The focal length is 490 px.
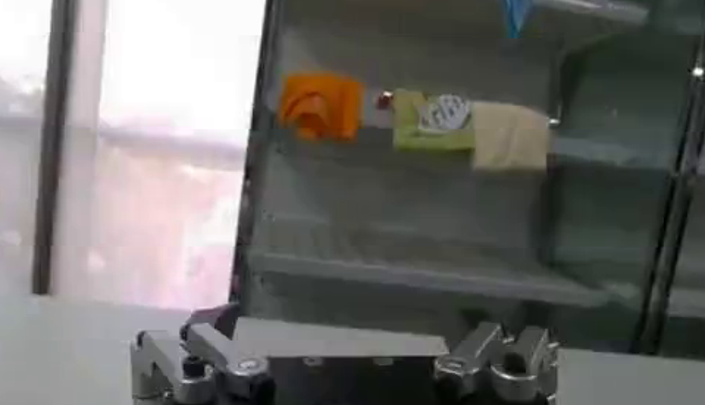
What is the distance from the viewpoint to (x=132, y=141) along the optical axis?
1.584m

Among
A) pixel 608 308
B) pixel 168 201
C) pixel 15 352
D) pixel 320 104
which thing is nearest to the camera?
pixel 15 352

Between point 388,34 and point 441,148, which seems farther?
point 388,34

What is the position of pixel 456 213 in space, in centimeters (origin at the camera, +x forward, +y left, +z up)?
(157.3, -32.3, -3.5)

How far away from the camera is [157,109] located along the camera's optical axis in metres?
1.578

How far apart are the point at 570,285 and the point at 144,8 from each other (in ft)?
5.034

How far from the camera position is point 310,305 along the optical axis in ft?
4.932

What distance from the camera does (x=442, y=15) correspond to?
1.395 m

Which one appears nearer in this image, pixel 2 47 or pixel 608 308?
pixel 608 308

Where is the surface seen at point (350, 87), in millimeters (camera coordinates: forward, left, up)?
(1099, 8, 261)

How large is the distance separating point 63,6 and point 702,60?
1.790 meters

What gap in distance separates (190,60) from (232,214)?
21.15 inches

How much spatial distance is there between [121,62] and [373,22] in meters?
0.846

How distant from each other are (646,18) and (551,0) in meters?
0.266

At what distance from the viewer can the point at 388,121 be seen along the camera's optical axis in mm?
1132

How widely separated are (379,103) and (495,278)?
518 mm

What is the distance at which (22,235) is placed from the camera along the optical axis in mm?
1583

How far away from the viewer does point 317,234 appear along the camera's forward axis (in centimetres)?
137.8

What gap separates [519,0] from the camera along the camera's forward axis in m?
1.157

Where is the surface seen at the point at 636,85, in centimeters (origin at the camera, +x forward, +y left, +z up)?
(128.0, -71.4, 29.6)

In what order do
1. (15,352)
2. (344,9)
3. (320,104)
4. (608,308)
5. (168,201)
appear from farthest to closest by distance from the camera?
1. (168,201)
2. (344,9)
3. (608,308)
4. (320,104)
5. (15,352)

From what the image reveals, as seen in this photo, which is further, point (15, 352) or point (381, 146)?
point (381, 146)

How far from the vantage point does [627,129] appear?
50.95 inches
